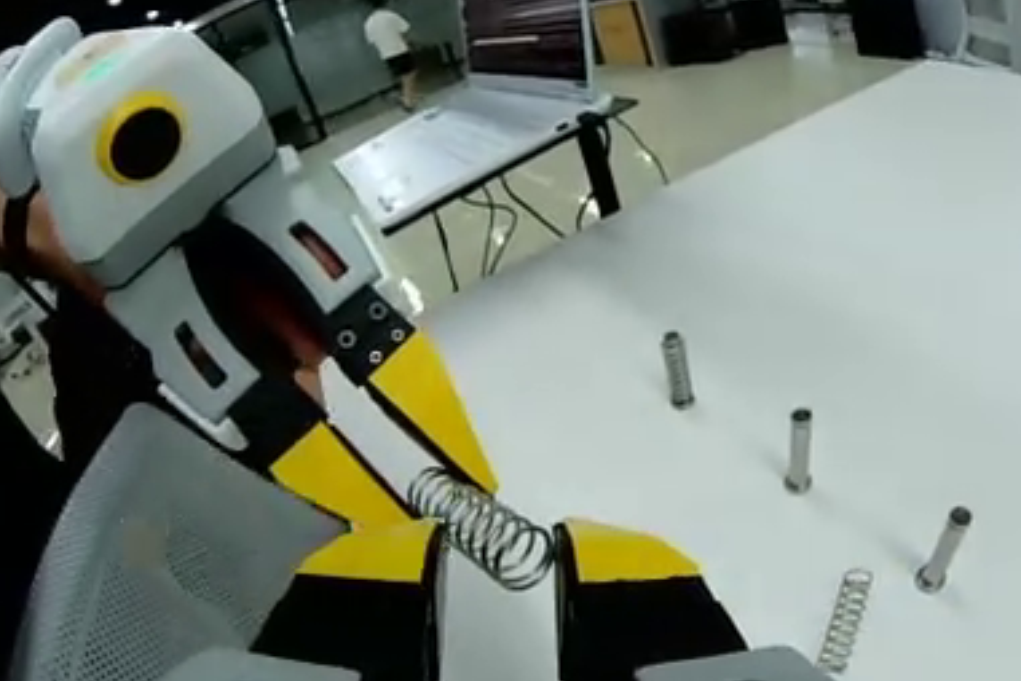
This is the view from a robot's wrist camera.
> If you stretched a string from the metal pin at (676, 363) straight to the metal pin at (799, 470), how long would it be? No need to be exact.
11 cm
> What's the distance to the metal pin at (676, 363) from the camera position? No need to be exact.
35 cm
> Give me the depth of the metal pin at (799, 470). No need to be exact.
26 cm
